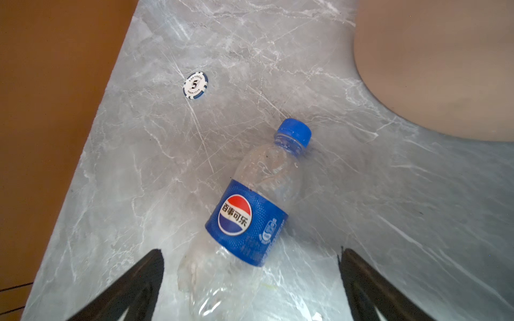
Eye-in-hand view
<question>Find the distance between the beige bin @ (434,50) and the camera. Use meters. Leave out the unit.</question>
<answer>0.098</answer>
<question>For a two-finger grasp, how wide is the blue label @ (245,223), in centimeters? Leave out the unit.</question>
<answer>5.0</answer>
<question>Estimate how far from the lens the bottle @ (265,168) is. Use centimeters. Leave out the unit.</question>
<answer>14.1</answer>
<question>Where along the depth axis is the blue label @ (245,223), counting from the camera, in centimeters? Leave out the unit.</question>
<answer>12.7</answer>
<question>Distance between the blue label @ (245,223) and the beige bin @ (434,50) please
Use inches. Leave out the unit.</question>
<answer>5.7</answer>
